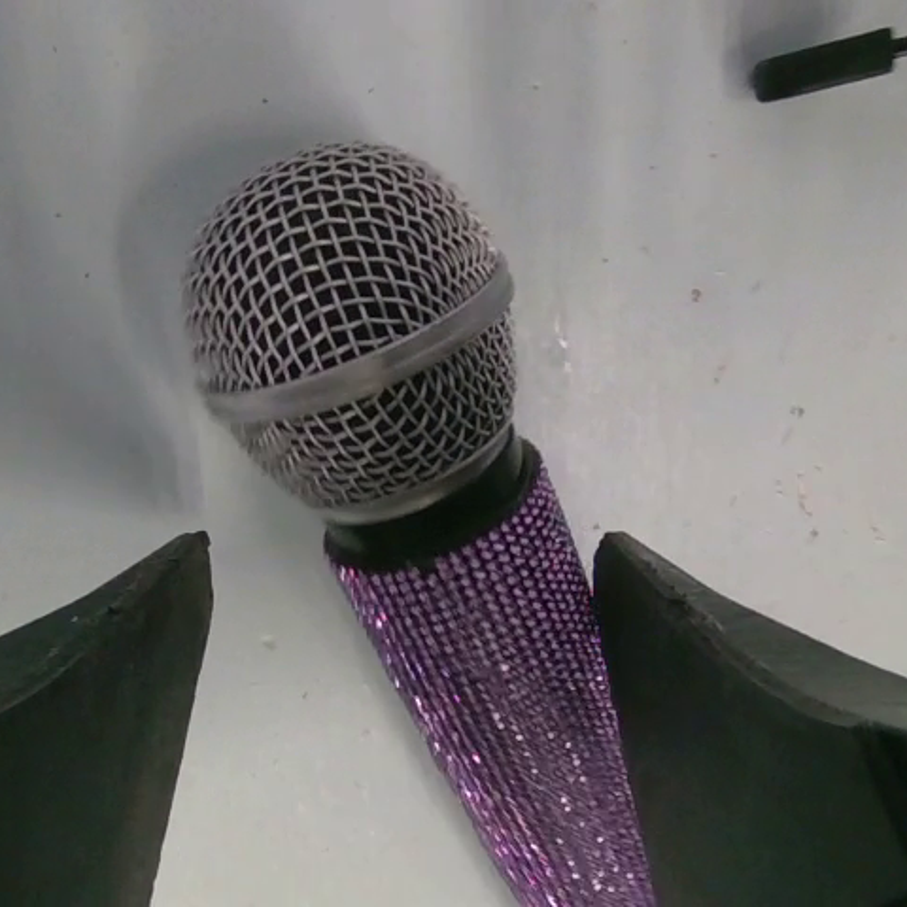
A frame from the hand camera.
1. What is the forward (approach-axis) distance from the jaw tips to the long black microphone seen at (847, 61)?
Approx. 2.5 in
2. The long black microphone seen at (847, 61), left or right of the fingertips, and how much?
Right 3.1 in
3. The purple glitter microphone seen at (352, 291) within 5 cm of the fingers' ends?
No
